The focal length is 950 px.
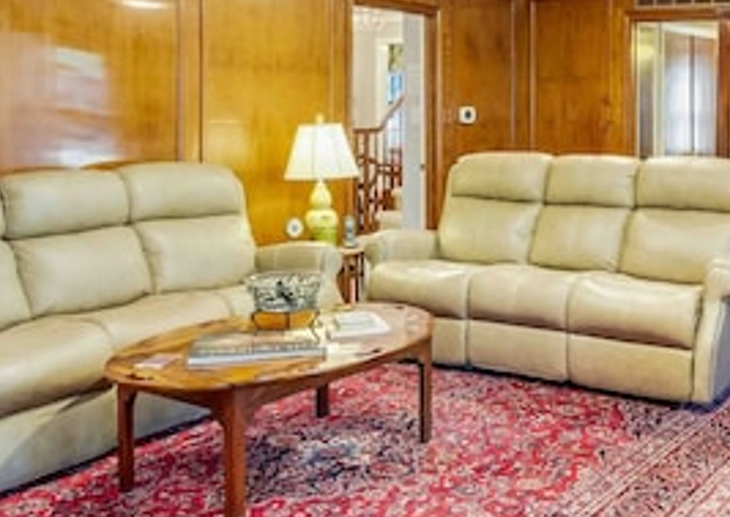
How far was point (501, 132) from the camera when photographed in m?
7.33

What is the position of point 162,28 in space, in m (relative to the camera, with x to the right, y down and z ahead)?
(-1.01, -1.17, 4.86)

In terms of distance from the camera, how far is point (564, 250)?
15.6 ft

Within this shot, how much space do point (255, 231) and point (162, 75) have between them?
3.40 feet

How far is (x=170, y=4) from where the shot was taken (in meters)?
4.89

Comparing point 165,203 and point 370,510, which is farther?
point 165,203

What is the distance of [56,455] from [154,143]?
5.98 ft

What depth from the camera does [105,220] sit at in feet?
14.3

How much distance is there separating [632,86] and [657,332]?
135 inches

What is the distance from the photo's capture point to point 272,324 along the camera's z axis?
3661 mm

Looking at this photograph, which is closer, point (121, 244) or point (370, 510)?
point (370, 510)

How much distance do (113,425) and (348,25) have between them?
3055 mm

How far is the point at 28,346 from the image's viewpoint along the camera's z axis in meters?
3.53

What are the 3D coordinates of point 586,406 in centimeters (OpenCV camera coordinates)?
(95, 62, 407)

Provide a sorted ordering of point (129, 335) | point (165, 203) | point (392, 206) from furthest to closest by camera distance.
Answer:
point (392, 206) → point (165, 203) → point (129, 335)

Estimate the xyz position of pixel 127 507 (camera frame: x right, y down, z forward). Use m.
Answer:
(-0.73, 0.77, 3.29)

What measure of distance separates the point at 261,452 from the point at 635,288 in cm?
173

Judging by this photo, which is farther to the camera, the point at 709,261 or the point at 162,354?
the point at 709,261

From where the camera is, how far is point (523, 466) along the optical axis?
11.3 ft

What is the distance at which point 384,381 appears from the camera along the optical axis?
4.59 m

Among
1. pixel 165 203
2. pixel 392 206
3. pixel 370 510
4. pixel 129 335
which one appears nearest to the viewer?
pixel 370 510

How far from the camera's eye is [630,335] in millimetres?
4062

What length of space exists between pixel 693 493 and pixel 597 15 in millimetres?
4639
